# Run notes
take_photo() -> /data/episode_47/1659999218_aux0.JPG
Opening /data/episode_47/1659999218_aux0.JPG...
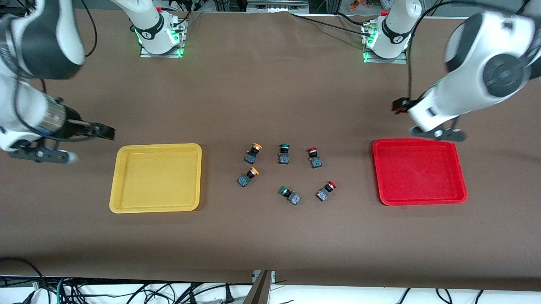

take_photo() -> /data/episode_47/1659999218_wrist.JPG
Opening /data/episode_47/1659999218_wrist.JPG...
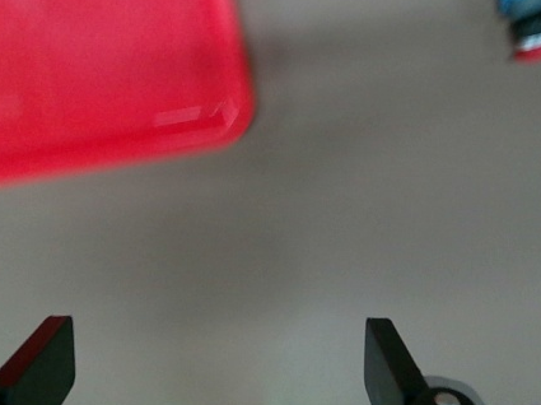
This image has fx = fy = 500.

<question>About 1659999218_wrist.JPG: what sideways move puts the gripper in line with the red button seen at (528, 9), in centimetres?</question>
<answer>22.6 cm to the right</answer>
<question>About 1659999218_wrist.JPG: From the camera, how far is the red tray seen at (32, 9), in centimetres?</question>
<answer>41.3 cm</answer>
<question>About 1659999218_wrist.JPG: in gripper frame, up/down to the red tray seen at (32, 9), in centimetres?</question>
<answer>15.1 cm up</answer>
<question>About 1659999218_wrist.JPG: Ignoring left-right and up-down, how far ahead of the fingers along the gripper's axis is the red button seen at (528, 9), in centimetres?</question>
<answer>23.2 cm</answer>
